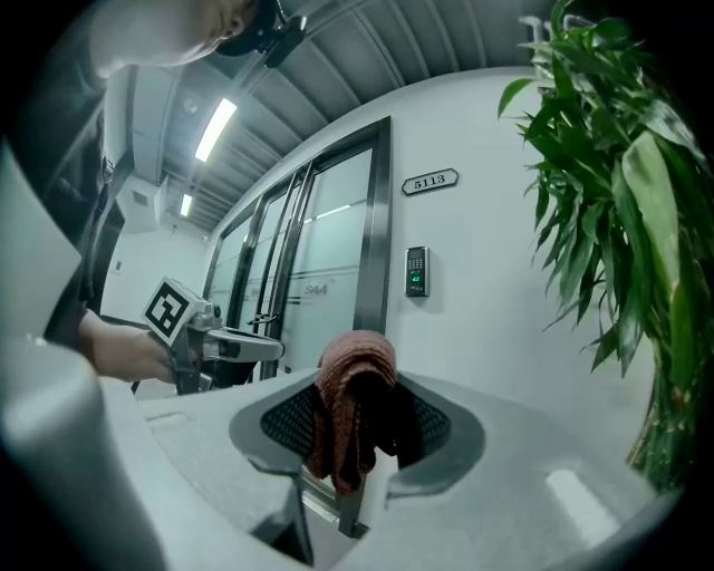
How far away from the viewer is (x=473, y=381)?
16.37 inches

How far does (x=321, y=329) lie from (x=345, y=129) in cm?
182.9

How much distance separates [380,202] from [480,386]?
0.836 metres

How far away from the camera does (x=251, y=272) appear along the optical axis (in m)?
1.602

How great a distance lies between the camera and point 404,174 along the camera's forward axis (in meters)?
0.777

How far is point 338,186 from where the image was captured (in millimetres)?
1157

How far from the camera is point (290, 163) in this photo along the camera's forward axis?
6.051ft

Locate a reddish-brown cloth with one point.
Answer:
[351, 392]

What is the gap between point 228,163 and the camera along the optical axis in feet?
6.959

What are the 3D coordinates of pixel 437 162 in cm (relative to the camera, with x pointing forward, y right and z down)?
(68.4, 39.6, -61.3)

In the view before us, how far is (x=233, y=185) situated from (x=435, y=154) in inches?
146.50

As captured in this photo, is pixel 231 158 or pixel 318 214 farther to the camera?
pixel 231 158

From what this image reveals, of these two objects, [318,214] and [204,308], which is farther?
[318,214]

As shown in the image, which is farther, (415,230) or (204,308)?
(415,230)

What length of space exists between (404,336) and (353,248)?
21.20 inches

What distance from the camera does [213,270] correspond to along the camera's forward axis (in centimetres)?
293.9

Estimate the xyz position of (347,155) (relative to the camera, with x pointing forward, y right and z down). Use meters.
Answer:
(1.234, -0.092, -1.112)

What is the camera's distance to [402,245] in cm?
68.1
